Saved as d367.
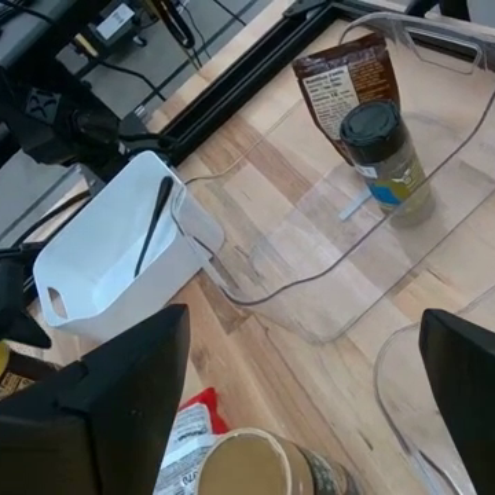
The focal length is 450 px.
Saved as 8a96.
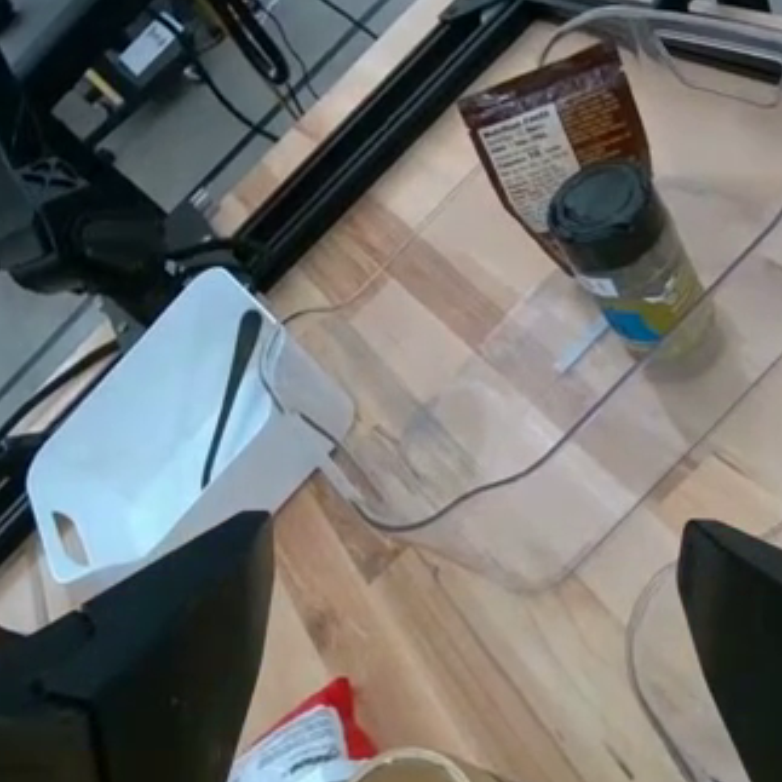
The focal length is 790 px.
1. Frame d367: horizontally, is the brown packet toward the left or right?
right
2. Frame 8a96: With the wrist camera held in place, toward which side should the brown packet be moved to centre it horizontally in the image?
left
